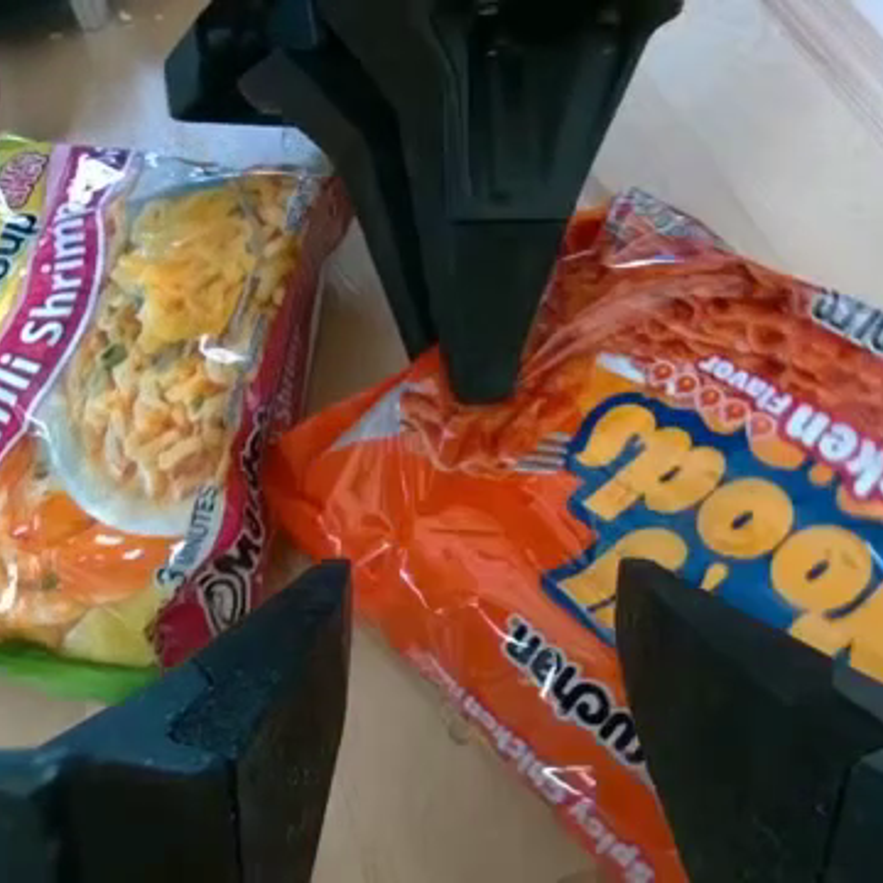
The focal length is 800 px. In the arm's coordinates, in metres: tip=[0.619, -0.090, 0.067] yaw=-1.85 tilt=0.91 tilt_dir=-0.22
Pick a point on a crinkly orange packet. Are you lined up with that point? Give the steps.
Crinkly orange packet: at (771, 540)
Spot straight below the gripper: (481, 663)
Gap right in the picture ≈ 0.050 m
Gap up in the picture ≈ 0.017 m
Picture right, in the arm's axes = (cos(yaw), sin(yaw)) = (cos(-1.85), sin(-1.85)) = (-0.276, -0.961)
Picture up, in the arm's axes = (-sin(yaw), cos(yaw)) = (0.961, -0.276)
Move = gap right · picture right + gap up · picture up = 0.050 · (-0.276, -0.961) + 0.017 · (0.961, -0.276) = (0.003, -0.053) m
Goal = tip + move = (0.619, -0.090) + (0.003, -0.053) = (0.622, -0.143) m
Length of the move = √(0.003² + (-0.053)²) = 0.053 m
Lined up (within 0.02 m)? 0.053 ≥ 0.02, so no
